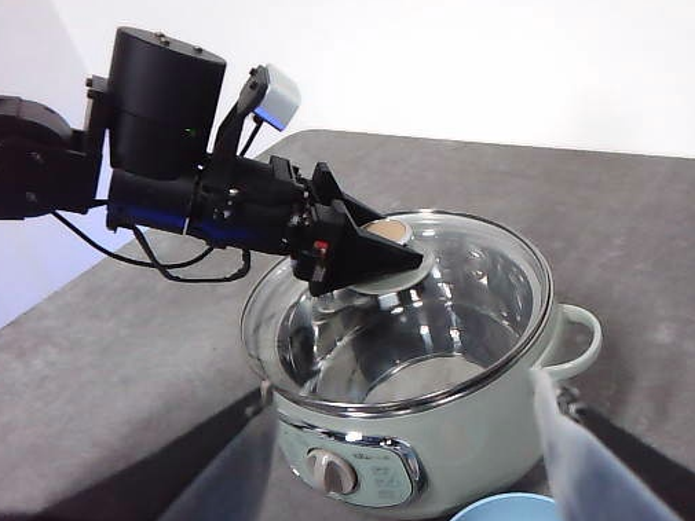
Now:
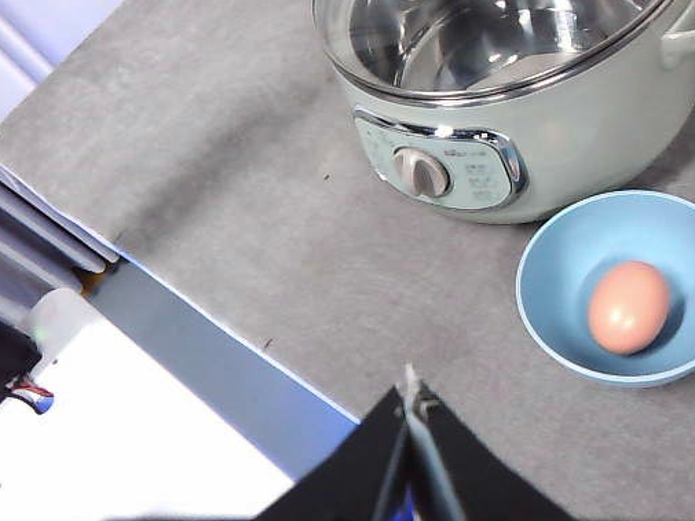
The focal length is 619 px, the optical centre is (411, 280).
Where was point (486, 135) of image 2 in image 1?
[390, 442]
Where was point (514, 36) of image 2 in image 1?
[416, 345]
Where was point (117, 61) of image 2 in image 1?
[47, 340]
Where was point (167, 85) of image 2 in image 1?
[93, 366]
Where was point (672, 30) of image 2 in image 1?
[537, 364]
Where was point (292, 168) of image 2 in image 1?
hidden
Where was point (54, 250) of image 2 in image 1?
out of view
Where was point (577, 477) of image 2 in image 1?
out of view
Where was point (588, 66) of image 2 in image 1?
[474, 390]
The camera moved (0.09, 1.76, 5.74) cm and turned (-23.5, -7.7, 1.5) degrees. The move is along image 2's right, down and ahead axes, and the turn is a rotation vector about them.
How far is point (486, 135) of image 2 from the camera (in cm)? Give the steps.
In image 1: (390, 442)
Lens distortion: small
Without the rotation = (390, 442) rotated by (23.5, 7.7, -1.5) degrees = (475, 183)
Disparity in y = 183 - 135 = 48 px
Pixels from centre = 183 - 280 = -97 px
Depth = (focal length * move down - pixels from centre * move ahead) / disparity = (619 * 1.76 - (-97) * 5.74) / 48 = (1089.44 - (-556.78)) / 48 = 1646.22 / 48 = 34.3 cm
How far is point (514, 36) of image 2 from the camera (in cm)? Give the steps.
In image 1: (416, 345)
Lens distortion: small
Without the rotation = (416, 345) rotated by (23.5, 7.7, -1.5) degrees = (501, 82)
Disparity in y = 82 - 36 = 46 px
Pixels from centre = 82 - 280 = -198 px
Depth = (focal length * move down - pixels from centre * move ahead) / disparity = (619 * 1.76 - (-198) * 5.74) / 46 = (1089.44 - (-1136.52)) / 46 = 2225.96 / 46 = 48.4 cm
